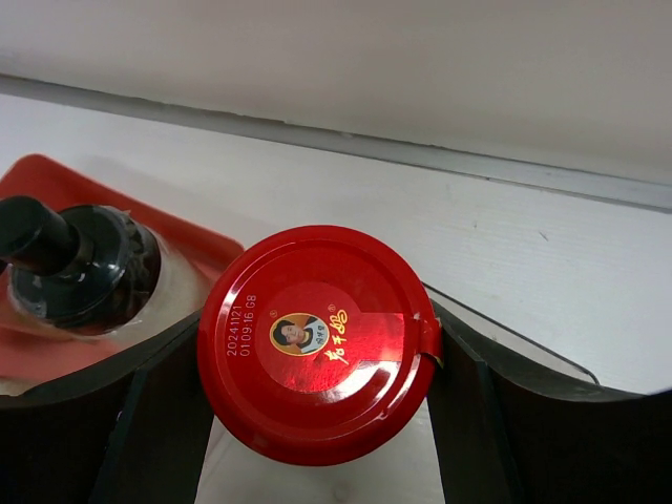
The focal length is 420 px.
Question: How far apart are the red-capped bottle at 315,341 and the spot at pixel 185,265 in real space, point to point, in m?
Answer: 0.143m

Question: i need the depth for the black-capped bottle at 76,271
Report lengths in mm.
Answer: 166mm

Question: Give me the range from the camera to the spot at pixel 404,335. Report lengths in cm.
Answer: 10.5cm

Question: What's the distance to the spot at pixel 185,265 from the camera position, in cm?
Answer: 22.5cm

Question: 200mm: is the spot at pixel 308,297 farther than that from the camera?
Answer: No

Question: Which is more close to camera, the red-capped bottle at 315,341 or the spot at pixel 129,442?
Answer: The spot at pixel 129,442

